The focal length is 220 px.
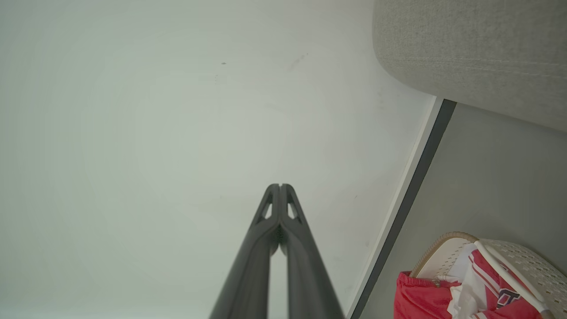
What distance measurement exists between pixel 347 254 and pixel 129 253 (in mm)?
761

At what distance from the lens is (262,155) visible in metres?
0.59

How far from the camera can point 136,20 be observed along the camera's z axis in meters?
0.43

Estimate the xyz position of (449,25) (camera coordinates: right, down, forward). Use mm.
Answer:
(159, -143, 193)

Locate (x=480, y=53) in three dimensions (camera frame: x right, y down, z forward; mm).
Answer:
(169, -105, 172)

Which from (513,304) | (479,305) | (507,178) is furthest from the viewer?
(507,178)

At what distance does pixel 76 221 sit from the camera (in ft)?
2.11

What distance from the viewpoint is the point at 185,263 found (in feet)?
2.48

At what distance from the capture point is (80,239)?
677 millimetres

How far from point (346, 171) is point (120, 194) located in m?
0.66

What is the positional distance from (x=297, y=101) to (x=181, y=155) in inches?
13.25

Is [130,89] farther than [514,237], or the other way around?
[130,89]

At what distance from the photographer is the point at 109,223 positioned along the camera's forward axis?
2.161ft

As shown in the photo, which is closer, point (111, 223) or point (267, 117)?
point (267, 117)

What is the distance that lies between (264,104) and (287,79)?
8.1 cm

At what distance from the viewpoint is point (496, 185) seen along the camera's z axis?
452 mm

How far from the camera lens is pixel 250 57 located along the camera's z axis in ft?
1.59

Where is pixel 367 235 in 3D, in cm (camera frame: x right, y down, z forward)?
(29.7, 20.4, 74.2)

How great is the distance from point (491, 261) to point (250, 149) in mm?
534

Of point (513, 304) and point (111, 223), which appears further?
point (111, 223)

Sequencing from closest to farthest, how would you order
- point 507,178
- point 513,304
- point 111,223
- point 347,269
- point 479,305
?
point 513,304
point 479,305
point 507,178
point 111,223
point 347,269

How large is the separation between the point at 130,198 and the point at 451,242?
2.630 ft

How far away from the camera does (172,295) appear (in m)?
0.83
